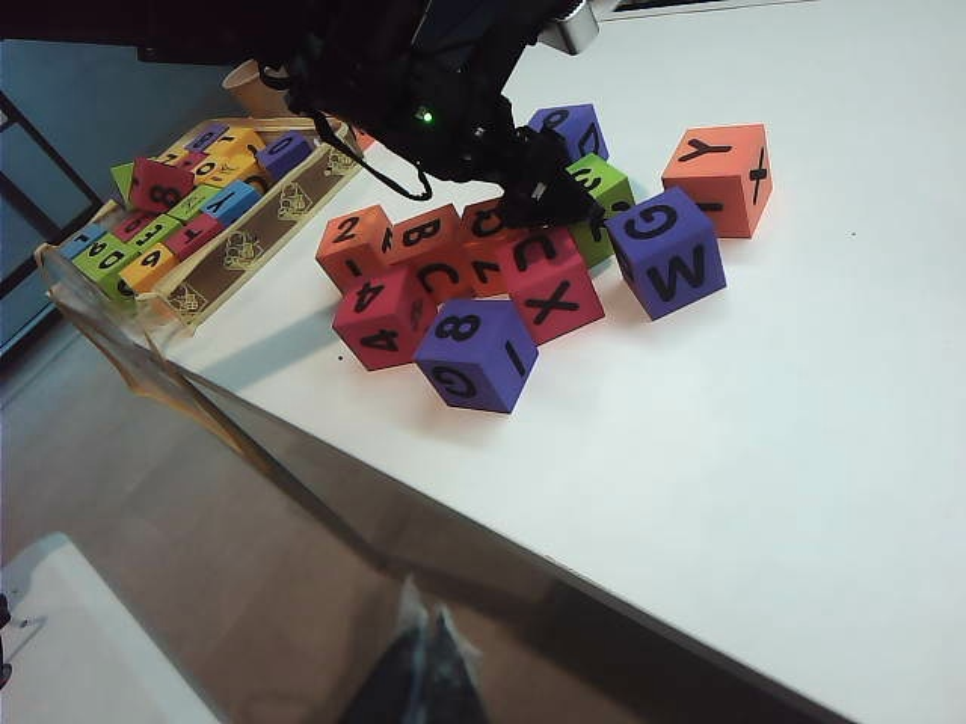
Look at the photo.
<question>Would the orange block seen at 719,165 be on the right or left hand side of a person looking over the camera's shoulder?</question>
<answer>right</answer>
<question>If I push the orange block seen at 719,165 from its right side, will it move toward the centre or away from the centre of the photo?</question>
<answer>toward the centre</answer>
